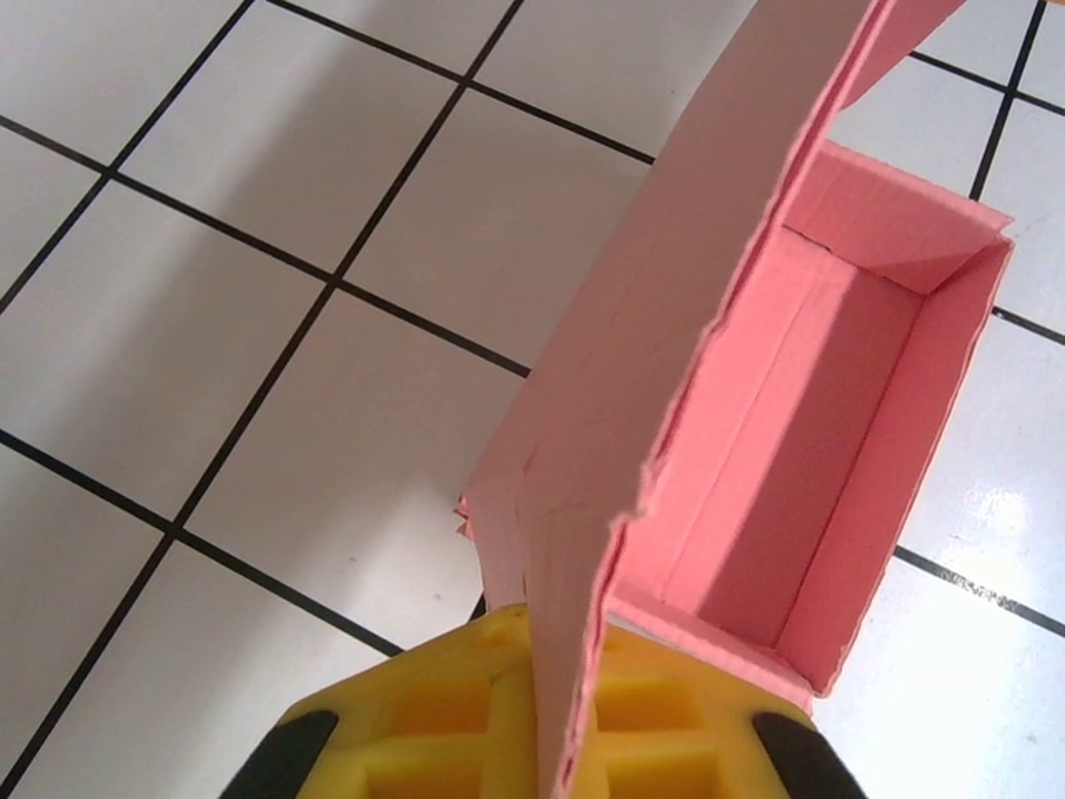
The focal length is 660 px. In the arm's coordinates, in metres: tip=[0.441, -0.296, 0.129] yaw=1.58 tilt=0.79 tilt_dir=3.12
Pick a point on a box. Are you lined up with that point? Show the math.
Box: pixel (816, 433)
Where the gripper would land if lowered vertically: (527, 636)
Error right in the image ~ 0.099 m
Error up in the image ~ 0.065 m
Image right, in the arm's axes = (cos(yaw), sin(yaw)) = (cos(1.58), sin(1.58)) = (-0.009, 1.000)
Image up, in the arm's axes = (-sin(yaw), cos(yaw)) = (-1.000, -0.009)
Move = error right * image right + error up * image up = 0.099 * (-0.009, 1.000) + 0.065 * (-1.000, -0.009) = (-0.066, 0.098) m
Target = tip + move = (0.441, -0.296) + (-0.066, 0.098) = (0.375, -0.198) m
Distance to move = sqrt((-0.066)**2 + 0.098**2) = 0.118 m
Lined up (within 0.02 m)? 0.118 >= 0.02, so no
